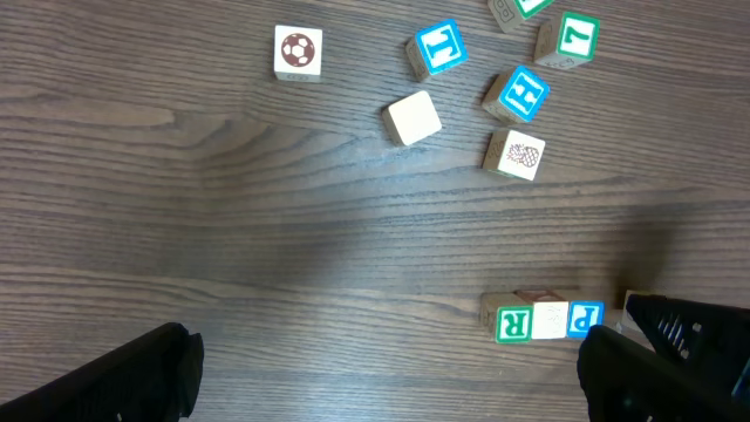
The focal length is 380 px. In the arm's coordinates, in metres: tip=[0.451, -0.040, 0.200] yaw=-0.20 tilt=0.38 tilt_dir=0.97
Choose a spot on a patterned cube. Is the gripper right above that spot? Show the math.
Patterned cube: at (436, 50)
Going straight down, the gripper lands at: (334, 226)
Error right in the image ≈ 0.067 m
Error up in the image ≈ 0.126 m
Image right, in the arm's axes = (cos(yaw), sin(yaw)) = (cos(-0.20), sin(-0.20)) = (0.980, -0.199)
Image up, in the arm's axes = (-sin(yaw), cos(yaw)) = (0.199, 0.980)
Move = error right × image right + error up × image up = 0.067 × (0.980, -0.199) + 0.126 × (0.199, 0.980) = (0.091, 0.110) m
Target = tip + move = (0.451, -0.040) + (0.091, 0.110) = (0.542, 0.070) m
Length of the move = √(0.091² + 0.110²) = 0.143 m
Lined up (within 0.02 m)? 0.143 ≥ 0.02, so no
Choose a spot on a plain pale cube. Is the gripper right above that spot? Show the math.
Plain pale cube: at (410, 115)
Going straight down, the gripper lands at: (334, 226)
Error right in the image ≈ 0.051 m
Error up in the image ≈ 0.083 m
Image right, in the arm's axes = (cos(yaw), sin(yaw)) = (cos(-0.20), sin(-0.20)) = (0.980, -0.199)
Image up, in the arm's axes = (-sin(yaw), cos(yaw)) = (0.199, 0.980)
Move = error right × image right + error up × image up = 0.051 × (0.980, -0.199) + 0.083 × (0.199, 0.980) = (0.066, 0.071) m
Target = tip + move = (0.451, -0.040) + (0.066, 0.071) = (0.517, 0.031) m
Length of the move = √(0.066² + 0.071²) = 0.097 m
Lined up (within 0.02 m)? 0.097 ≥ 0.02, so no
